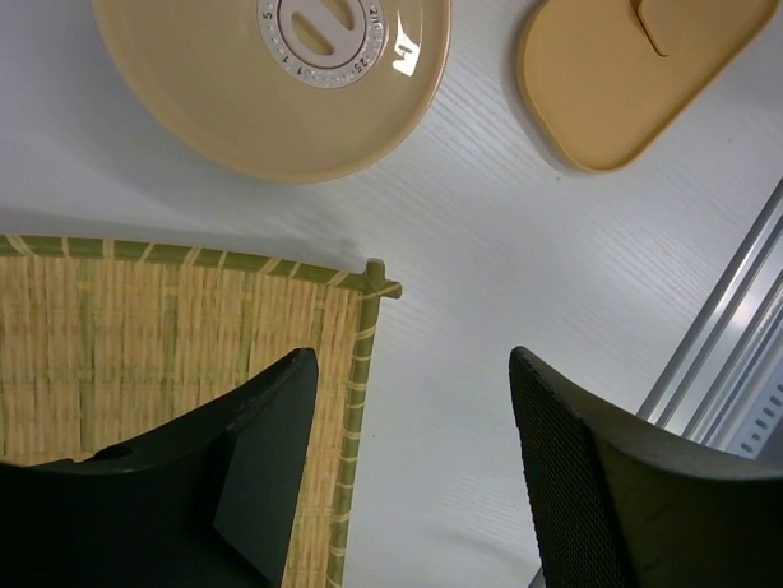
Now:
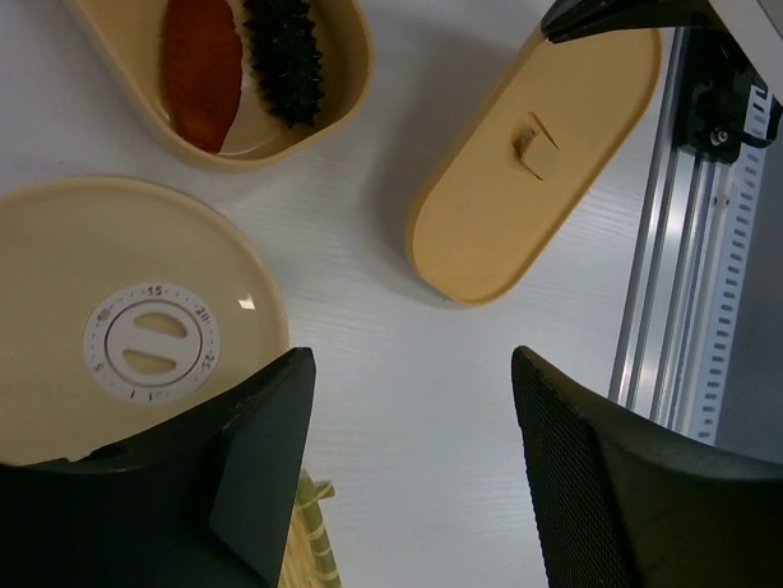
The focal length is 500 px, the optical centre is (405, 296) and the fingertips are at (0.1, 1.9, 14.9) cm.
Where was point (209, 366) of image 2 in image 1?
[360, 71]
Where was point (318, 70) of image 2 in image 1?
out of view
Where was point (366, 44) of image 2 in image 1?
out of view
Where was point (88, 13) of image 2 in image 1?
out of view
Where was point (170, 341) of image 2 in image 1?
[336, 26]
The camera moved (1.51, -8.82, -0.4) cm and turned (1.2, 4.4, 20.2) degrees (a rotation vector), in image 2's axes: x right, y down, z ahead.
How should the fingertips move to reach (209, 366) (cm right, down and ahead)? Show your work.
In image 1: (360, 71)
Lens distortion: small
Corrected for the turn = (360, 71) rotated by (-1.2, -4.4, -20.2) degrees = (248, 116)
Disparity in y = 116 - 366 = -250 px
Pixels from centre = 116 - 296 = -180 px
Depth = (focal length × move down - pixels from centre × move ahead) / disparity = (500 × (-8.82) - (-180) × (-0.4)) / (-250) = (-4410 - 72) / (-250) = -4482 / (-250) = 17.9 cm
Right of the camera = (x - centre x) × depth / focal length = (209 - 405) × 17.9 / 500 = -7.0 cm
Down from the camera = (y - centre y) × depth / focal length = (366 - 296) × 17.9 / 500 = 2.5 cm
From the fingertips = (right, down, depth) - fingertips = (-7.0, 2.5, 17.9) - (0.1, 1.9, 14.9) = (-7.1, 0.6, 3.0) cm
Would closing now pinch that exact spot? no
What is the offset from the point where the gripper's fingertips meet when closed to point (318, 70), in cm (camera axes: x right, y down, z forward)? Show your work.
In image 1: out of view, so can't triangulate
Depth by eye ≈ 23.6 cm
Right of the camera ≈ -4.2 cm
Down from the camera ≈ -10.8 cm
From the fingertips = (right, down, depth) - fingertips = (-4.2, -10.8, 23.6) - (0.1, 1.9, 14.9) = (-4.3, -12.7, 8.7) cm
Would closing now pinch that exact spot? no
